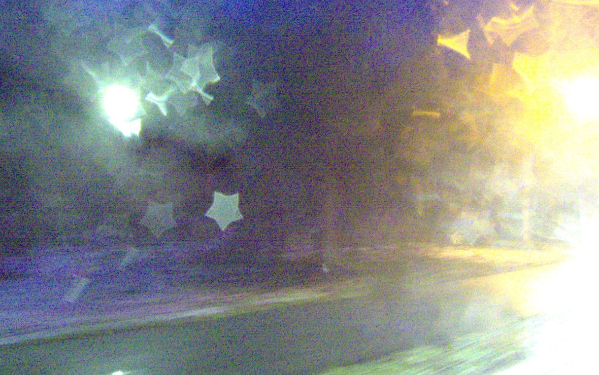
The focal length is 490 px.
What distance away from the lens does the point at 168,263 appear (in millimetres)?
13076

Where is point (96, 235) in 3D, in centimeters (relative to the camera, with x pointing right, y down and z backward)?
(-666, 150, -1539)

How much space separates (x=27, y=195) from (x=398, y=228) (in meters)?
13.9

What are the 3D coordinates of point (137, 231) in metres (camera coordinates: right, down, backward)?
(-5.39, 1.39, -15.72)

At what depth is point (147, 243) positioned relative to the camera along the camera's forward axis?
15211mm

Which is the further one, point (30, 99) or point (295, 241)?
point (30, 99)

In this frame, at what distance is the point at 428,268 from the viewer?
11.5m

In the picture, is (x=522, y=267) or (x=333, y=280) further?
(x=522, y=267)

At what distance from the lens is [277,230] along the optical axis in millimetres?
17115

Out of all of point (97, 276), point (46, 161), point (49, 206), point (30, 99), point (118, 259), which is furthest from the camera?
point (30, 99)

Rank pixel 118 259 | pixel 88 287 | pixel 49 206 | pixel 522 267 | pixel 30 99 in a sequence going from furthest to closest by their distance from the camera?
pixel 30 99 → pixel 49 206 → pixel 118 259 → pixel 522 267 → pixel 88 287

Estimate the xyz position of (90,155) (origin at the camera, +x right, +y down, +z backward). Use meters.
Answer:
(-8.52, -1.28, -19.18)

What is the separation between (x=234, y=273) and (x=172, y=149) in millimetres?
10112

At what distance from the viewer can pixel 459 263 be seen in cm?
1222

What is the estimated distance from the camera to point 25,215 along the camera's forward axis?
52.1ft

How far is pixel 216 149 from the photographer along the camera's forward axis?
20.2 meters

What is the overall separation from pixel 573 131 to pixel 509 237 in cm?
474

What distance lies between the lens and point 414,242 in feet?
59.2

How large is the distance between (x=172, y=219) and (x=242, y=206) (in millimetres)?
2657

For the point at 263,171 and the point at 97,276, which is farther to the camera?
the point at 263,171

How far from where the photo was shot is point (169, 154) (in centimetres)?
1945

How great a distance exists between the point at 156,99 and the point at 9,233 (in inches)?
1174

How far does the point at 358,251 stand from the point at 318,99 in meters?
5.97
